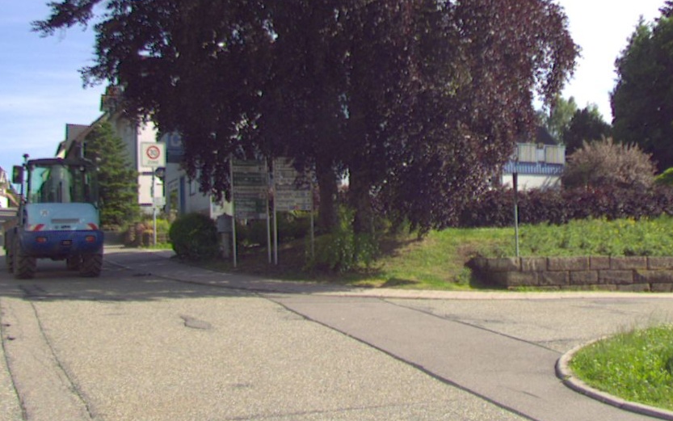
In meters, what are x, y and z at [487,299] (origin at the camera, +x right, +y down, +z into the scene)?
(2.82, 1.61, 14.75)

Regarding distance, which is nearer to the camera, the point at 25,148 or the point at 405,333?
the point at 405,333

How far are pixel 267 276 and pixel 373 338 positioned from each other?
28.8 feet

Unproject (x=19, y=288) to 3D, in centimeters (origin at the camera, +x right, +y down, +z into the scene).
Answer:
(-581, 141, 1542)

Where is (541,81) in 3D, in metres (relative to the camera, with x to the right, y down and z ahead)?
(5.65, -3.43, 21.76)

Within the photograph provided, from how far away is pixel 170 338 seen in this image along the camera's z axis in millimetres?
9771

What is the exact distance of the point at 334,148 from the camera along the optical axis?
20881 mm

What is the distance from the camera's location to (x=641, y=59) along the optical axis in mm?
64757

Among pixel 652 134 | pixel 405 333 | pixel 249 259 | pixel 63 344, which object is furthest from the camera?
pixel 652 134

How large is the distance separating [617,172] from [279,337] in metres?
34.7

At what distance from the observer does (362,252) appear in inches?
769

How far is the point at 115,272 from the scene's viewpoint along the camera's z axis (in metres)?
19.3

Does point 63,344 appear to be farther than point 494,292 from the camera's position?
No

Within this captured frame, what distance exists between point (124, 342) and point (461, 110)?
9922mm

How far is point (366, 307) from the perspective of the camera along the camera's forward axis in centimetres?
1324

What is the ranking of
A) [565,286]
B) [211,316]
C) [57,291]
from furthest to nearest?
[565,286] > [57,291] > [211,316]

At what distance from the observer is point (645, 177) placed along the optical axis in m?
40.9

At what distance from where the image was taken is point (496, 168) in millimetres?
19087

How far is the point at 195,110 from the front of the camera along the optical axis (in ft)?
62.1

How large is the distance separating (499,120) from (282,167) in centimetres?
574

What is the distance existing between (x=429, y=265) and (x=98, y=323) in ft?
33.1

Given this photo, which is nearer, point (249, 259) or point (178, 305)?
point (178, 305)

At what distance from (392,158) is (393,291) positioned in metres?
3.24
